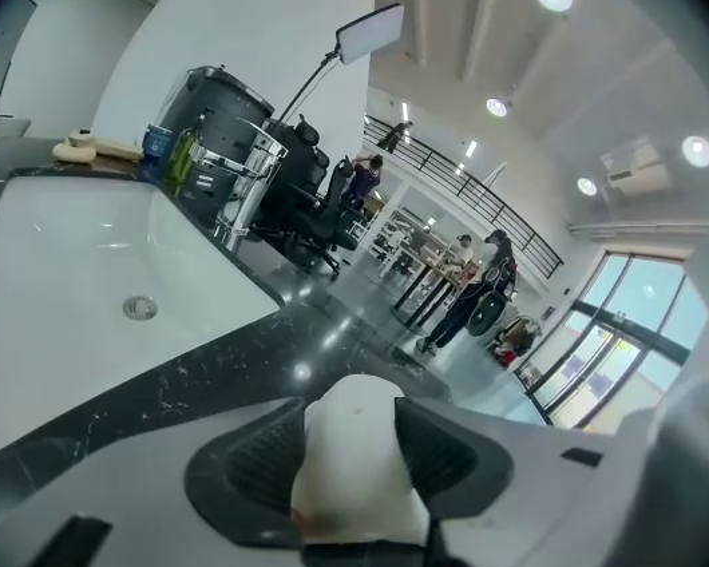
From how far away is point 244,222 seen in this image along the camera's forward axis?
35.6cm

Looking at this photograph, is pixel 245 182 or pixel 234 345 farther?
pixel 245 182

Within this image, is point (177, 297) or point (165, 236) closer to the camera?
point (177, 297)

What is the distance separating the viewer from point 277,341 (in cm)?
19.5

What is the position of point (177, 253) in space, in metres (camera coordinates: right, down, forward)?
(-0.230, -0.043, 0.212)

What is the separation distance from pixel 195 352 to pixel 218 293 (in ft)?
0.31

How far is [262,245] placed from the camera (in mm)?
384

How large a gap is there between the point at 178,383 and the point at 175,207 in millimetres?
376

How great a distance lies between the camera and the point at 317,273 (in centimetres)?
206.0

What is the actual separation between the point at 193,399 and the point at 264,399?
0.05m

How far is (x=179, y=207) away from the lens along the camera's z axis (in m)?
0.30

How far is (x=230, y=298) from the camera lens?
20.9 cm

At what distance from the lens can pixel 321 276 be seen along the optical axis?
208.5 cm

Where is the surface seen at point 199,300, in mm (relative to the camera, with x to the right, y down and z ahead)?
(-159, 15, 176)

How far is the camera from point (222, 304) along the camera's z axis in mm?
194

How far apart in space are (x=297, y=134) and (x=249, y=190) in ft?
5.00

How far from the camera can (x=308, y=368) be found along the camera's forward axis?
0.621 feet

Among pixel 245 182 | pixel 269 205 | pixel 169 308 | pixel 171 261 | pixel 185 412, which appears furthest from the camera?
pixel 269 205

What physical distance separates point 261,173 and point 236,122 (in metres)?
1.21

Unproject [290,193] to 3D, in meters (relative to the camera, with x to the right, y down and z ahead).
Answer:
(-0.461, -0.670, 1.389)

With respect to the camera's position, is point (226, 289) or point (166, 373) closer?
point (166, 373)

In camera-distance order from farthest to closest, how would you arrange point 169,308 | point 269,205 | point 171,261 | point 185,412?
1. point 269,205
2. point 171,261
3. point 169,308
4. point 185,412

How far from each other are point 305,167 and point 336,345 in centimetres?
190.1
